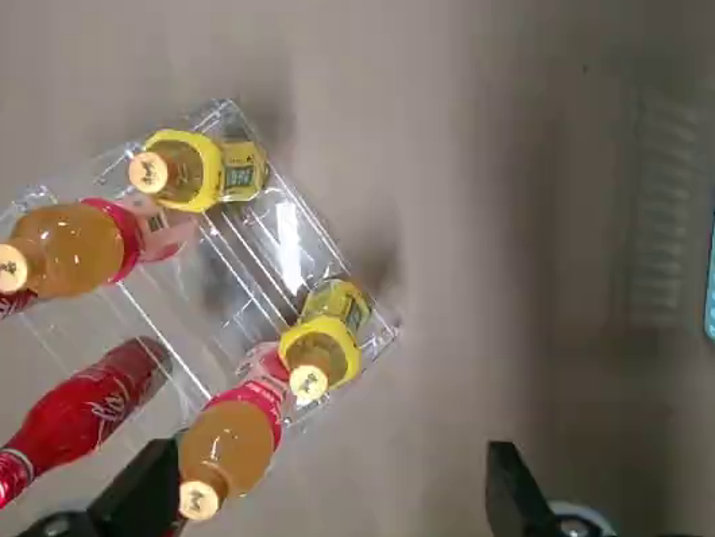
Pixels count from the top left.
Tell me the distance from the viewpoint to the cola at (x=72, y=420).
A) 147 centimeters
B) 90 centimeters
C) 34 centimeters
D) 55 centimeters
C

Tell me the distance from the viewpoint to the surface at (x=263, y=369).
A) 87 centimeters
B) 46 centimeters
B

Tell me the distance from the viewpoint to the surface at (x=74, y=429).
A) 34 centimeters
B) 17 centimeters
A

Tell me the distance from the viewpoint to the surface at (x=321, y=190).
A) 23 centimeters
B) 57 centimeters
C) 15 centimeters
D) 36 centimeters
B

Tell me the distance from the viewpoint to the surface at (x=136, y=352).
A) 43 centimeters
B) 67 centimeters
A

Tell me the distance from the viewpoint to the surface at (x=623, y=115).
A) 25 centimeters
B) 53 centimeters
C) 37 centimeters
B

